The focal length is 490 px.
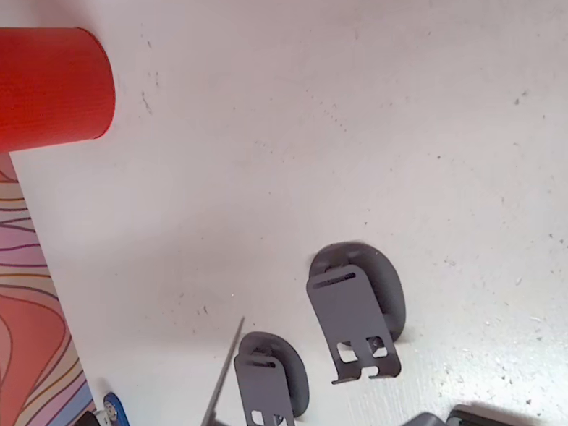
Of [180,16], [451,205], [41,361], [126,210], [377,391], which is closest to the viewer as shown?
[451,205]

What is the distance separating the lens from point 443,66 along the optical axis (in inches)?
12.43

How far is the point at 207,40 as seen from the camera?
426mm

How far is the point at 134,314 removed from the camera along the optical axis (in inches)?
23.19

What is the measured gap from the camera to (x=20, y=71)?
43.5 cm

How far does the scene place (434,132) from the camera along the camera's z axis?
327 mm

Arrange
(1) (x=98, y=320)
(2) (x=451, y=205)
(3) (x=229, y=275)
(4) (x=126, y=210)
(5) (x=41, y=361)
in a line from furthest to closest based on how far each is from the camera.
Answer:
(5) (x=41, y=361)
(1) (x=98, y=320)
(4) (x=126, y=210)
(3) (x=229, y=275)
(2) (x=451, y=205)

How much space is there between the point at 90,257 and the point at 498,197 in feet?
1.63

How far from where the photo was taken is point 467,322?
340 millimetres

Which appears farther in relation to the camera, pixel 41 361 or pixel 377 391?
pixel 41 361

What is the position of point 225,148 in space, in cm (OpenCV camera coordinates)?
(-5.3, -5.2, 43.9)

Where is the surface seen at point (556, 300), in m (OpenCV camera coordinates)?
(0.170, 0.052, 0.303)

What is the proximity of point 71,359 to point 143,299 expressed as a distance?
0.938 feet

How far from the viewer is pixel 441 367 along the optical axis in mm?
359

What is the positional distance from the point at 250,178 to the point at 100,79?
0.20m

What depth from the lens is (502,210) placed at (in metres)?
0.31

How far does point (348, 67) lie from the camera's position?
0.35 meters

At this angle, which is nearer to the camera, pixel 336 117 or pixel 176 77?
pixel 336 117

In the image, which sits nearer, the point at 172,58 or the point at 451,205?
the point at 451,205

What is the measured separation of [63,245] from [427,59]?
531 millimetres

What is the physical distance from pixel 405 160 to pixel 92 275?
17.75 inches

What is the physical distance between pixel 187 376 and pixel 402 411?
10.59 inches

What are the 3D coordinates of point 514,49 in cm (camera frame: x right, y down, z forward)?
(13.3, -8.7, 29.0)
